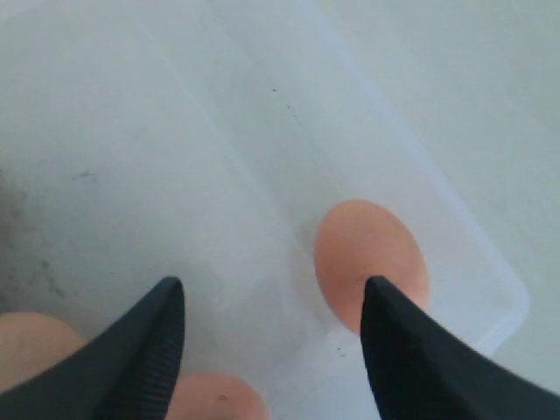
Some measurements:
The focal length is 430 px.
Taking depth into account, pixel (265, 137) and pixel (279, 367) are eleven centimetres apart.
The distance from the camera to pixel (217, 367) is eighteen centimetres.
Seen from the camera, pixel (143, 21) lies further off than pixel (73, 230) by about three centimetres.
